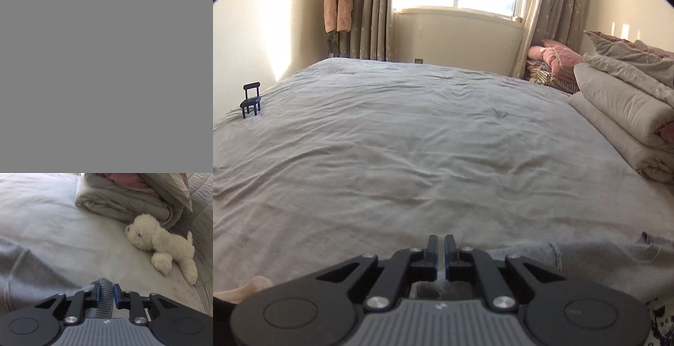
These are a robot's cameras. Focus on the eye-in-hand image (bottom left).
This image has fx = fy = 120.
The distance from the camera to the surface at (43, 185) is 17.3 inches.
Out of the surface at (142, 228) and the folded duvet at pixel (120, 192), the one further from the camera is the folded duvet at pixel (120, 192).
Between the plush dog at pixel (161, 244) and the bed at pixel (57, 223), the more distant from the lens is the plush dog.
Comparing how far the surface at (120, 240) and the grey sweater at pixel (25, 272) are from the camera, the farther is the surface at (120, 240).
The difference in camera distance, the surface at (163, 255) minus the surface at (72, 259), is 4.2 inches.
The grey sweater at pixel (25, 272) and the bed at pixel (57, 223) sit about 6.9 inches from each other.
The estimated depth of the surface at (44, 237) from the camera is 8.6 inches.
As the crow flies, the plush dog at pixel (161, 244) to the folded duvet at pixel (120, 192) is 9.9 inches.
